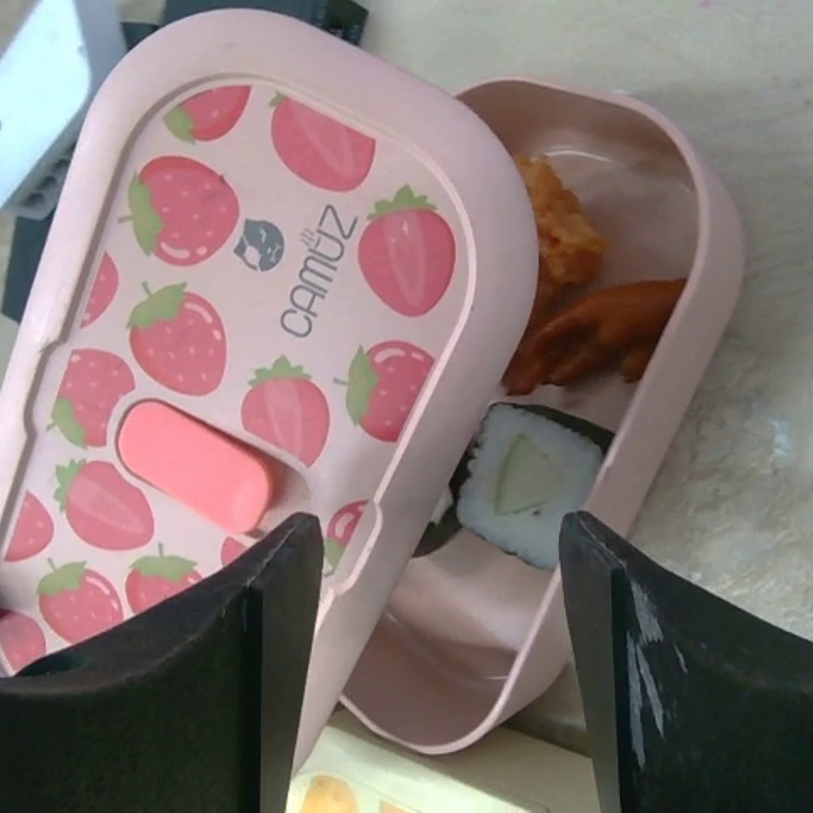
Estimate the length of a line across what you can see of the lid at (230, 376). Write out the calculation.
Actual size ~ 10.3 cm
Edge pixels: (26, 313), (462, 448)
Size in the image = sqrt((462 - 26)**2 + (448 - 313)**2) = 456 px
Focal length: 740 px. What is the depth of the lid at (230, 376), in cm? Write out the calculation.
Distance = focal length * actual size / size in the image = 740 * 10.3 / 456 = 16.7 cm
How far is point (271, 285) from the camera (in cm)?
15.4
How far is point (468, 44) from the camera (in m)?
0.255
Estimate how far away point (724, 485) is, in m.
0.204
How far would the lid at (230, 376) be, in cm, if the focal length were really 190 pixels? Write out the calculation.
Distance = focal length * actual size / size in the image = 190 * 10.3 / 456 = 4.3 cm
